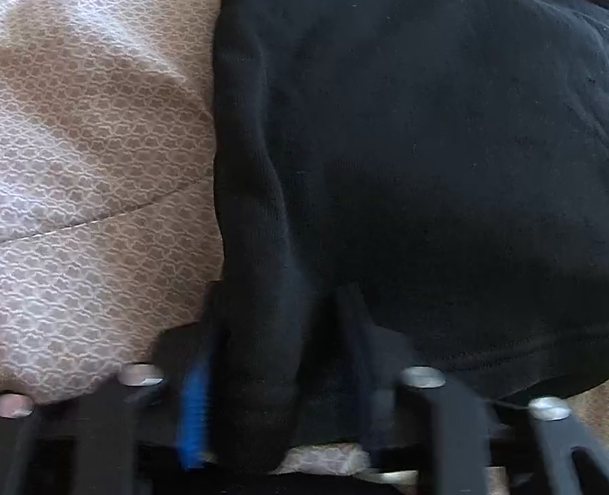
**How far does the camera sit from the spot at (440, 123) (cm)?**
13.9 cm.

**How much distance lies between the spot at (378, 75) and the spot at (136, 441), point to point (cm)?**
12.9 cm.

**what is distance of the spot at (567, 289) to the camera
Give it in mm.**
133 mm.

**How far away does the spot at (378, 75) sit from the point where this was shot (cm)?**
13.7 cm.

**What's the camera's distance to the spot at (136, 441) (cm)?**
6.4 cm.

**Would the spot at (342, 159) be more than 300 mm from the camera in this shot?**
No.

